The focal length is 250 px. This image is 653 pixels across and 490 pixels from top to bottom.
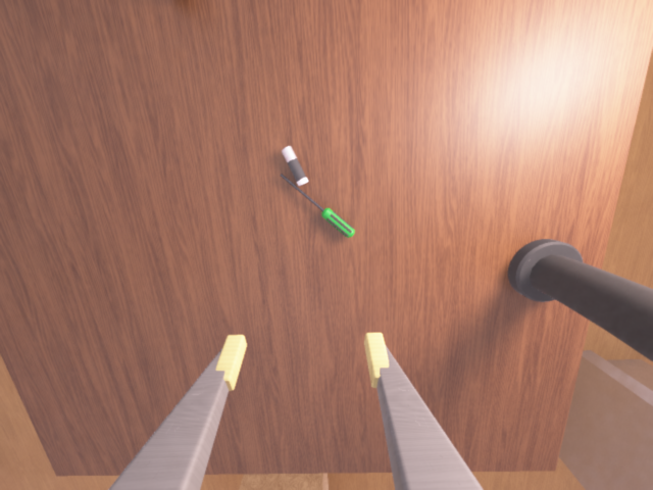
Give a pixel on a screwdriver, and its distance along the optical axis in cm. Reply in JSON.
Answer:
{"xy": [329, 214], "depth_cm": 33.6}

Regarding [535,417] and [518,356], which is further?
[535,417]

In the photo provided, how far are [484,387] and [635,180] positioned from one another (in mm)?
1424

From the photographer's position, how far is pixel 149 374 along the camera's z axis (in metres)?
0.431

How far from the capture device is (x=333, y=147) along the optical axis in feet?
1.077

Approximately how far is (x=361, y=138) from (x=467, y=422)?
510 millimetres

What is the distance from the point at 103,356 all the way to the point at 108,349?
1.9 cm

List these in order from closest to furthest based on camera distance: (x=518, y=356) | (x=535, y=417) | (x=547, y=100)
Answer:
(x=547, y=100), (x=518, y=356), (x=535, y=417)

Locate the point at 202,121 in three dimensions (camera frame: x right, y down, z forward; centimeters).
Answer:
(-16.4, -16.2, 32.5)

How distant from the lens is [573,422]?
1357mm

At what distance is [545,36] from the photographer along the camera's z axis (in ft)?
0.952

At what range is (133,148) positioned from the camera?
1.104 feet

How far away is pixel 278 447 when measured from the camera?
1.524 feet

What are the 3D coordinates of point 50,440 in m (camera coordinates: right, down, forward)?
(-0.536, 0.380, 0.478)

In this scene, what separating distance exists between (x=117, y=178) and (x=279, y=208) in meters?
0.231

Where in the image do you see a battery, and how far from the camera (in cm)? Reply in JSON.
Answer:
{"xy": [294, 165], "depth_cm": 32.2}

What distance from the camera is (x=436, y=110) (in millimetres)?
313

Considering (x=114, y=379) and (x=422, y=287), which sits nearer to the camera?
(x=422, y=287)

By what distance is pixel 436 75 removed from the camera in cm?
30.3
